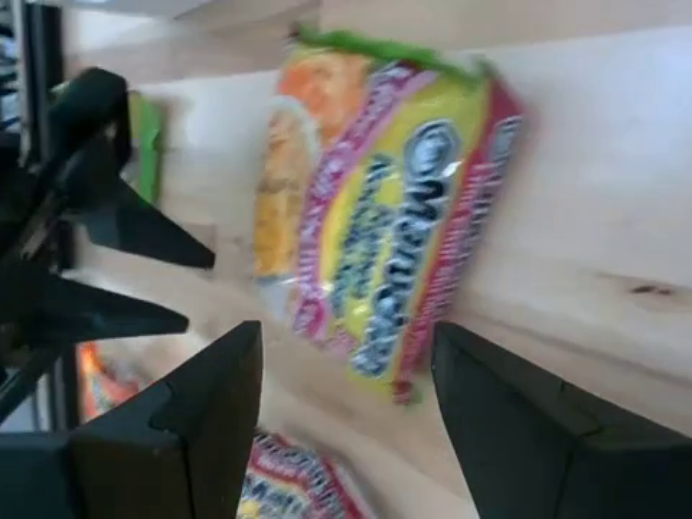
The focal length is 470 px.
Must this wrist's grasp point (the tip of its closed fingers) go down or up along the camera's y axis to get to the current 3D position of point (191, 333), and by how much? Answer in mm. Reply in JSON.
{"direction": "down", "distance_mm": 36}

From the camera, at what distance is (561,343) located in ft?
0.543

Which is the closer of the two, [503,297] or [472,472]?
[472,472]

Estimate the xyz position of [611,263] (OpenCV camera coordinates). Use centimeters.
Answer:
(8.2, 0.1, 15.3)

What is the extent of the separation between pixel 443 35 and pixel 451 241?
0.081 metres

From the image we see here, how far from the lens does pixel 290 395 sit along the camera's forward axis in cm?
26.8

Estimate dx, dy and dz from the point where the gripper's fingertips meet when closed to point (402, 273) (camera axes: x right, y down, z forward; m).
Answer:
(0.018, -0.014, 0.058)

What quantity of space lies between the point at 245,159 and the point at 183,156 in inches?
2.88

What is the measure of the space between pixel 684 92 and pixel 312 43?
0.128 m

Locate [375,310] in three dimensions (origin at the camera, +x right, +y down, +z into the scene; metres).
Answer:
(0.011, 0.019, 0.177)

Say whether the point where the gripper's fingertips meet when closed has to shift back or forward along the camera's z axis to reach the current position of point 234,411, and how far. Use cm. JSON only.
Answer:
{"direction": "back", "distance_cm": 3.2}

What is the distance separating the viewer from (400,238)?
165 mm

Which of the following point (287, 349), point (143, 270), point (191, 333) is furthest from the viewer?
point (143, 270)

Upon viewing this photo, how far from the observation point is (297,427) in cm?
26.7

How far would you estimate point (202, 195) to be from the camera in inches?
12.18

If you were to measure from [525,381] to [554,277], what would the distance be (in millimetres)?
98

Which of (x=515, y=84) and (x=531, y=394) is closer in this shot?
(x=531, y=394)

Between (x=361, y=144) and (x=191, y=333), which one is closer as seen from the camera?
(x=361, y=144)

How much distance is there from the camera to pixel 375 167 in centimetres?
16.8

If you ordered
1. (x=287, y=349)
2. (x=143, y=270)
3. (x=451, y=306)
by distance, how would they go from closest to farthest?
(x=451, y=306) < (x=287, y=349) < (x=143, y=270)

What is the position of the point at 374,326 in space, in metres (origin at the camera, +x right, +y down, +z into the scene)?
(0.010, 0.025, 0.179)

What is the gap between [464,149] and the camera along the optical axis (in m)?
0.150

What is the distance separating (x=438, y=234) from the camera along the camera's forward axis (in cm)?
16.1

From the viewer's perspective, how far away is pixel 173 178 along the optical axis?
0.333m

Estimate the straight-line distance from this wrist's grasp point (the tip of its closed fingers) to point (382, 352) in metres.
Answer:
0.072

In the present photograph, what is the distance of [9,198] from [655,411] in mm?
253

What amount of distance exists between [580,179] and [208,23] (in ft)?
0.782
